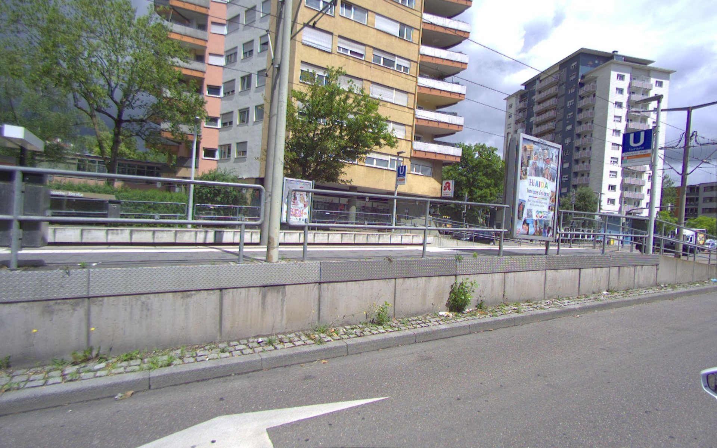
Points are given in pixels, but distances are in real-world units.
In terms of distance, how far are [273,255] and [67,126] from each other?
31.8 m

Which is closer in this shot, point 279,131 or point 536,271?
point 279,131

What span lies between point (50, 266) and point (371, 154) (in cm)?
2873

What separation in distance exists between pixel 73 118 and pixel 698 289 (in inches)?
1547

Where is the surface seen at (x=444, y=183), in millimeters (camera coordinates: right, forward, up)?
(7743, 34235, 3911)

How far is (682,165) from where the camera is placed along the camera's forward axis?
78.6ft

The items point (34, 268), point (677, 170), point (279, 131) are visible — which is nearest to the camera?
point (34, 268)

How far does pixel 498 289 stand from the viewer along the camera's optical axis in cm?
651

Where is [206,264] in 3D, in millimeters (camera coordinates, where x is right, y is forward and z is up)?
(-1688, 4017, -398)

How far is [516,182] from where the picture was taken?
6.83 m

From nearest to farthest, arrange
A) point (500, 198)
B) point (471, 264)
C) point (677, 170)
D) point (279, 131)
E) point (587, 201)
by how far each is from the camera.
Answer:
point (279, 131)
point (471, 264)
point (500, 198)
point (677, 170)
point (587, 201)

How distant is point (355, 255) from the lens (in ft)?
18.2

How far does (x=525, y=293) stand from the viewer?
691 centimetres

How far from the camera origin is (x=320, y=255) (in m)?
5.20

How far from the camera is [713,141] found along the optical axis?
22806 mm

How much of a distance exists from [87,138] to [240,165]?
14.6m

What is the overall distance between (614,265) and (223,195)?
20.9m

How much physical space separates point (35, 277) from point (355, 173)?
90.9ft

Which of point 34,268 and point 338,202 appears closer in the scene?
point 34,268

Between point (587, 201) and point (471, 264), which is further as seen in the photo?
point (587, 201)

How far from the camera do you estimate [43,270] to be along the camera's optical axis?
3326mm

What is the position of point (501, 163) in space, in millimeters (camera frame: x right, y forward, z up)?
(2581, 6751, 1109)

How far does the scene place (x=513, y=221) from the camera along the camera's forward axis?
22.1ft
